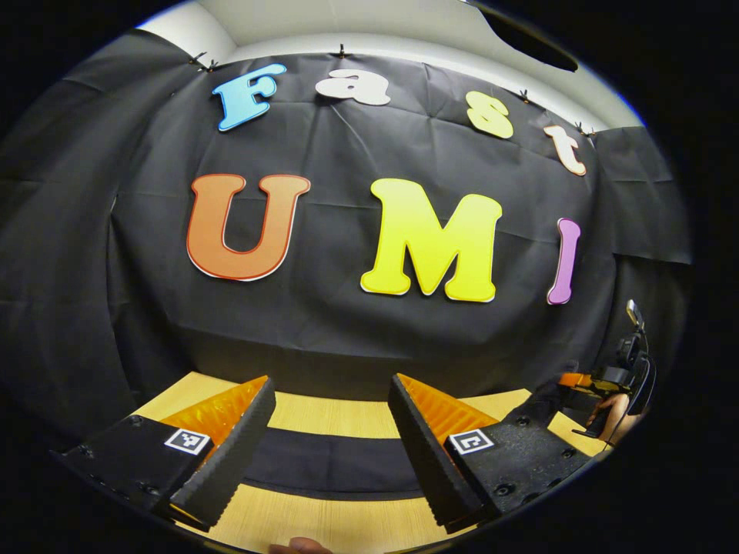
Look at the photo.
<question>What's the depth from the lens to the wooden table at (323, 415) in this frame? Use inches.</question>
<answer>22.5 in from the camera.</answer>
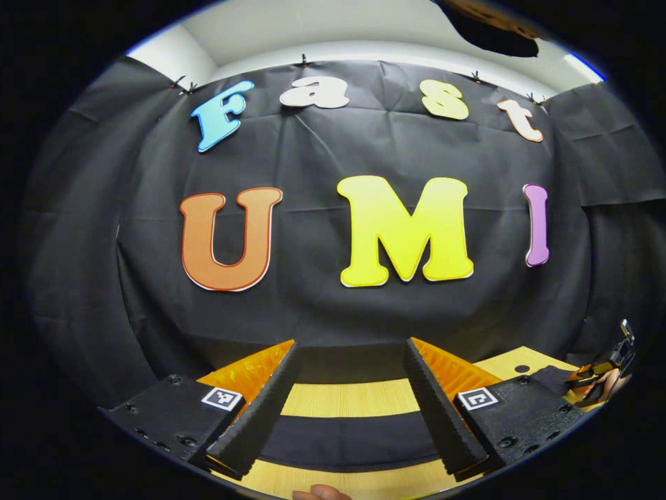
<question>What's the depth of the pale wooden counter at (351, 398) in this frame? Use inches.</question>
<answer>20.3 in from the camera.</answer>
